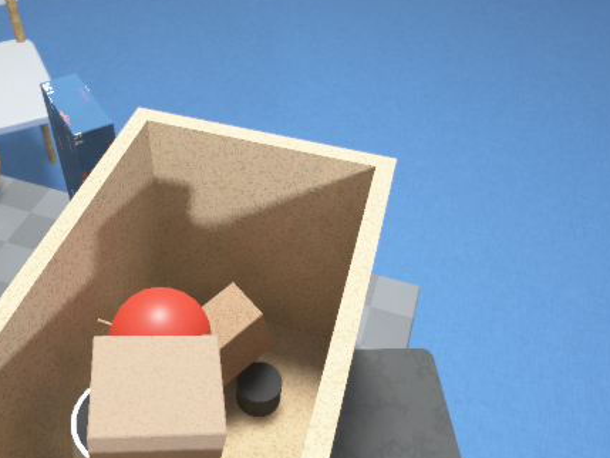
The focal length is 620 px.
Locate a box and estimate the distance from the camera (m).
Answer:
[155, 417], 0.295 m

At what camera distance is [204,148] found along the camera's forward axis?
474 millimetres

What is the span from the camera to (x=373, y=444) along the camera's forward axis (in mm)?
535

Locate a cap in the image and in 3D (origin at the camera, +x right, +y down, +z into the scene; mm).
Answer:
[259,389], at (-39, 137, 527)

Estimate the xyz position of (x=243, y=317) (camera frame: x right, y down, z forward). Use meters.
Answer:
(-0.049, 0.071, 0.489)

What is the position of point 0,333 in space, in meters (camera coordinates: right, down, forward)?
(-0.167, 0.057, 0.324)

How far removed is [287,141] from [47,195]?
0.385m

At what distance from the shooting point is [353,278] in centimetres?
37.4

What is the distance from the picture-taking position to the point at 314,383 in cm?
56.7

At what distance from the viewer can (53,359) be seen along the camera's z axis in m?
0.394

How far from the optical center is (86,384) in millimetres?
457

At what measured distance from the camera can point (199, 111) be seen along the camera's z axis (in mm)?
2401

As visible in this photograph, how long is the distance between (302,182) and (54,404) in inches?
9.44

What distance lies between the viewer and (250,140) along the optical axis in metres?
0.459
